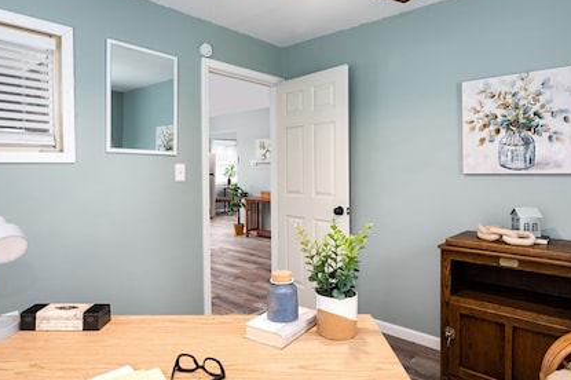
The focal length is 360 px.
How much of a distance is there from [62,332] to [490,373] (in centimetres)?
213

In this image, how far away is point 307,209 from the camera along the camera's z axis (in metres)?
3.17

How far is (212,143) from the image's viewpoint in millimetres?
8675

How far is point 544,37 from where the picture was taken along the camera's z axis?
219 cm

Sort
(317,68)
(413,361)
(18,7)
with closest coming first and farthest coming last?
(18,7) → (413,361) → (317,68)

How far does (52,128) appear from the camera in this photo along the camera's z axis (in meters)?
2.02

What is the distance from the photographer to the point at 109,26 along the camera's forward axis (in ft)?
7.15

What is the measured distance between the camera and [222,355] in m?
1.10

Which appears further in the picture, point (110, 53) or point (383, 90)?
point (383, 90)

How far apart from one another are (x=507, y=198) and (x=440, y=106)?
0.74 metres

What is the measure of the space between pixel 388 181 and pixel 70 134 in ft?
7.26

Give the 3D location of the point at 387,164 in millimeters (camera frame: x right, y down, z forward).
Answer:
(783, -208, 2859)

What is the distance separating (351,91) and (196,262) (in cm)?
185

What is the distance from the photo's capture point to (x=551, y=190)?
2.23 m

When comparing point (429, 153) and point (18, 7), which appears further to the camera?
point (429, 153)

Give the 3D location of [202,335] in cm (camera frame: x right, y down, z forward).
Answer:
(-28, 48, 123)

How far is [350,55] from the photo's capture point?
3001 millimetres

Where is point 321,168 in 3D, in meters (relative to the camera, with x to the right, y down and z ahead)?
(0.29, -0.19, 3.05)

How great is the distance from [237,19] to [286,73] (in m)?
0.82

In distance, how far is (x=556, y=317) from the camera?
74.9 inches

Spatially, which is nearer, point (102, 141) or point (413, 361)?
point (102, 141)

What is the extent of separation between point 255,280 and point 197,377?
338 centimetres

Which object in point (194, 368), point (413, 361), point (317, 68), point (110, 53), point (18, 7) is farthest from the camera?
point (317, 68)
